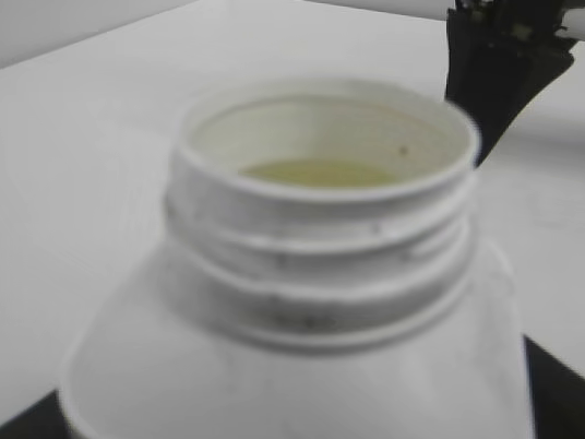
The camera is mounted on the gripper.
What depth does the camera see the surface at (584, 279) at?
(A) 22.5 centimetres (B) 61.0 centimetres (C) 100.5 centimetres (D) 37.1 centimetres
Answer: A
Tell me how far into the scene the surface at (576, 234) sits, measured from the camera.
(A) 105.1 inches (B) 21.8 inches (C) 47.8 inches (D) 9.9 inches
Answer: D
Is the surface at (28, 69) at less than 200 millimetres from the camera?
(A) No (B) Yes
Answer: A
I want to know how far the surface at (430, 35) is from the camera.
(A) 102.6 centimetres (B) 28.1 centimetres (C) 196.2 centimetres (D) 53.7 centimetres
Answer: D
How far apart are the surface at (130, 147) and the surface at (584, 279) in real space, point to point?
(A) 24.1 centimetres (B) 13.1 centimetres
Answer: A
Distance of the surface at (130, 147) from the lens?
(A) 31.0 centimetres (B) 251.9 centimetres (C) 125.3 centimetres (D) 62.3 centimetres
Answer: A
